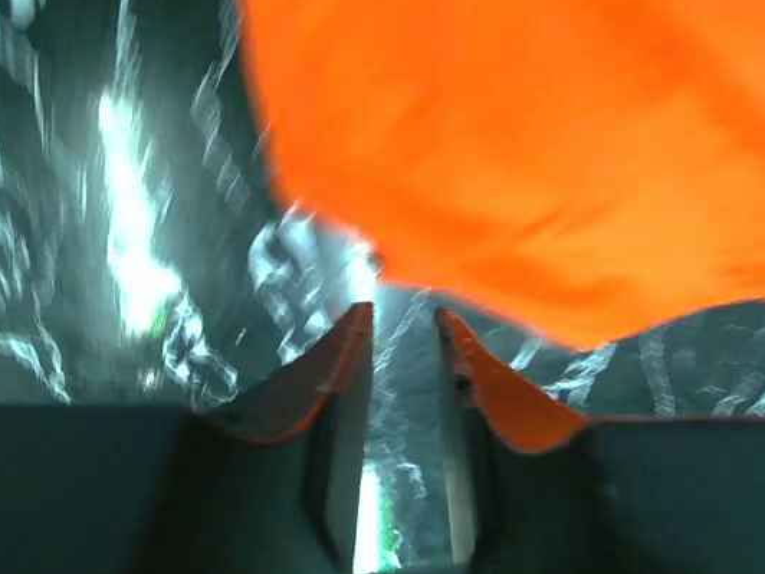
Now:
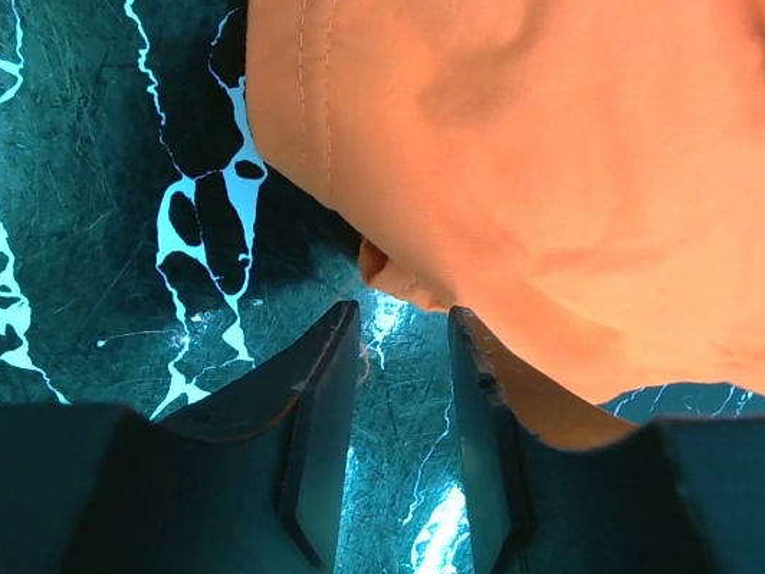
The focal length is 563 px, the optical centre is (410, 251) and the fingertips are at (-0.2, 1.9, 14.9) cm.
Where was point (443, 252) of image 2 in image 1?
[433, 249]
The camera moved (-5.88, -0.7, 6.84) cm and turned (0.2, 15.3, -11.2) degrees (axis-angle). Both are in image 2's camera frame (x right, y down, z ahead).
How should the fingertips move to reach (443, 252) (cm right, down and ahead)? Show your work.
In image 1: (433, 249)
Lens distortion: small
Corrected for the turn = (433, 249) rotated by (-0.2, -15.3, 11.2) degrees = (281, 241)
Parallax in x = 281 − 443 = -162 px
Pixels from centre = 281 − 410 = -129 px
Depth = (focal length × move right − pixels from centre × move ahead) ÷ parallax = (563 × (-5.88) − (-129) × 6.84) ÷ (-162) = (-3310.44 − (-882.36)) ÷ (-162) = -2428.08 ÷ (-162) = 15.0 cm
Right of the camera = (x − centre x) × depth ÷ focal length = (443 − 410) × 15.0 ÷ 563 = 0.9 cm
Down from the camera = (y − centre y) × depth ÷ focal length = (252 − 251) × 15.0 ÷ 563 = 0.0 cm
Offset = (right, down, depth) − fingertips = (0.9, 0.0, 15.0) − (-0.2, 1.9, 14.9) = (1.1, -1.9, 0.1) cm
If I closed now, would that point be between the fingertips? no
